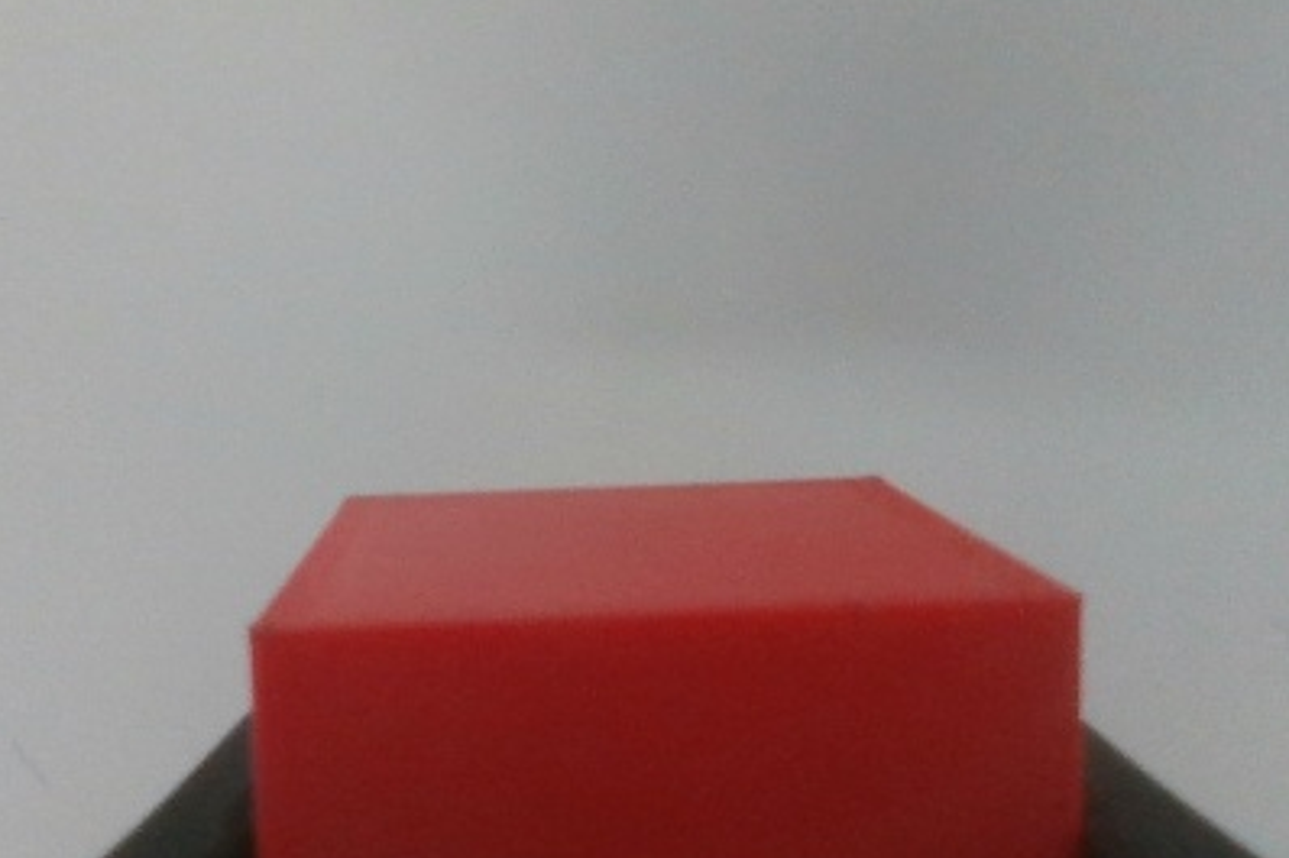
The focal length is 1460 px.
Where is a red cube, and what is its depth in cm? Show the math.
Pixel: (672, 749)
Edge pixels: (254, 751), (1080, 751)
Size in the image = 1080 - 254 = 826 px
True size ≈ 5.6 cm
Depth = focal length * true size / size in the image = 1460 * 5.6 / 826 = 9.9 cm
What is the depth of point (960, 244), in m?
0.218
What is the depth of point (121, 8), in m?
0.201
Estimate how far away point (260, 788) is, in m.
0.098
